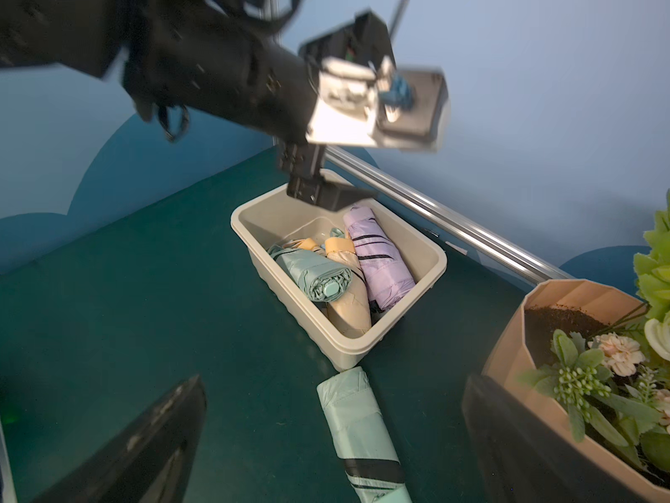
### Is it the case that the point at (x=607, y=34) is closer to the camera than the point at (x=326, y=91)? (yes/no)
No

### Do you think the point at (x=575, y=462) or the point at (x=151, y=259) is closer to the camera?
Between the point at (x=575, y=462) and the point at (x=151, y=259), the one more in the foreground is the point at (x=575, y=462).

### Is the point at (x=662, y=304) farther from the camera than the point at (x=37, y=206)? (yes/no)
No

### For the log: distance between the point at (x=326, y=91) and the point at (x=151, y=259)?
The 3D distance between the point at (x=326, y=91) and the point at (x=151, y=259) comes to 54.2 cm.

